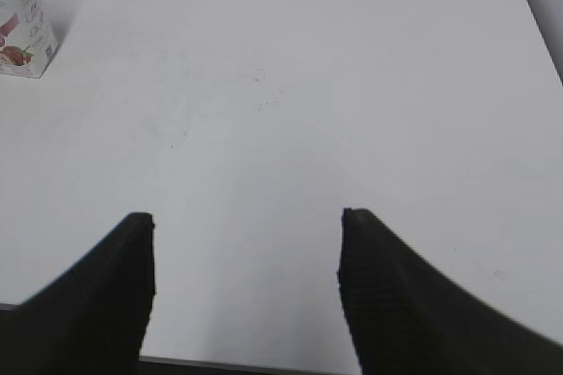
On which side, left or right, of the fingers is the bottle?
left
Tell me whether the jaws would still fall short of the bottle once pushed 460 millimetres along their axis.
no
